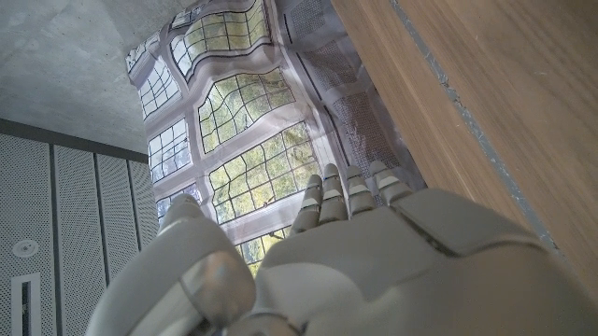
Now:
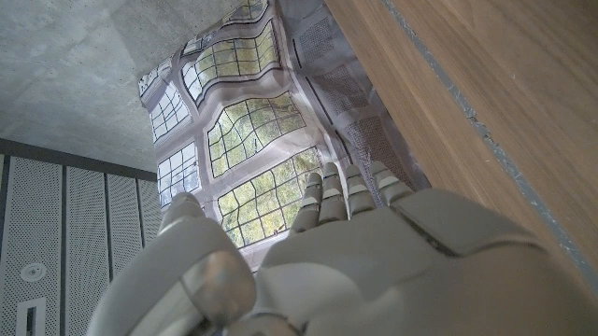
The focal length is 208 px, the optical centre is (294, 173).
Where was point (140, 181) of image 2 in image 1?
[131, 162]
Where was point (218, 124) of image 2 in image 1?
[208, 100]
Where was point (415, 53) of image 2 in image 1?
[397, 23]
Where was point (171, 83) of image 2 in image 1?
[160, 58]
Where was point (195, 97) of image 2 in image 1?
[185, 72]
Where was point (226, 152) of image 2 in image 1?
[217, 128]
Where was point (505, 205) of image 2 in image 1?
[472, 167]
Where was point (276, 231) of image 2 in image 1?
[265, 203]
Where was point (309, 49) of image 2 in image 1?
[300, 24]
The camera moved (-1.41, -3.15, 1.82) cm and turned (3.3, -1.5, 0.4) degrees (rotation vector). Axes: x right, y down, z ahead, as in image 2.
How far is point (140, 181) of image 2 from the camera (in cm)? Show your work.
Same point in image 1: (131, 162)
Lens distortion: small
With the camera's turn undone = (131, 162) rotated by (-3.3, 1.5, -0.4) degrees = (140, 175)
Parallax in y = 175 − 181 = -6 px, too small to triangulate
Estimated depth ≈ 154.1 cm
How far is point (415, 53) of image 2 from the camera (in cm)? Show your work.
Same point in image 1: (397, 23)
Lens distortion: small, but non-square pixels can throw off triangulation
Estimated depth ≈ 31.8 cm
